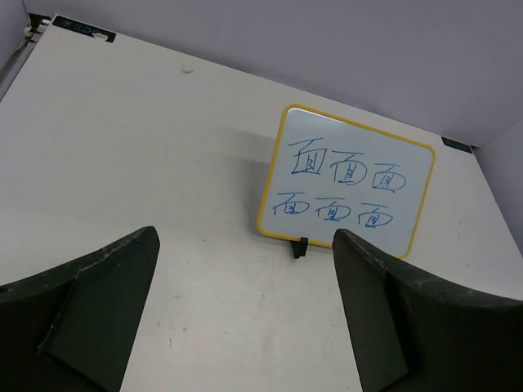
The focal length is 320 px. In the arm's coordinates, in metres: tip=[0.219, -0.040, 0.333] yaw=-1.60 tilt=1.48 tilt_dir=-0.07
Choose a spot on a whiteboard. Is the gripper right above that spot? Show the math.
Whiteboard: pixel (346, 193)
Spot straight below the gripper: (158, 344)
Offset right in the image ≈ 0.257 m
Offset up in the image ≈ 0.238 m
Image right, in the arm's axes = (cos(yaw), sin(yaw)) = (cos(-1.60), sin(-1.60)) = (-0.029, -1.000)
Image up, in the arm's axes = (-sin(yaw), cos(yaw)) = (1.000, -0.029)
Move = offset right · image right + offset up · image up = 0.257 · (-0.029, -1.000) + 0.238 · (1.000, -0.029) = (0.231, -0.264) m
Target = tip + move = (0.219, -0.040) + (0.231, -0.264) = (0.450, -0.304) m
Distance to move = √(0.231² + (-0.264)²) = 0.351 m
Lined up (within 0.02 m)? 0.351 ≥ 0.02, so no
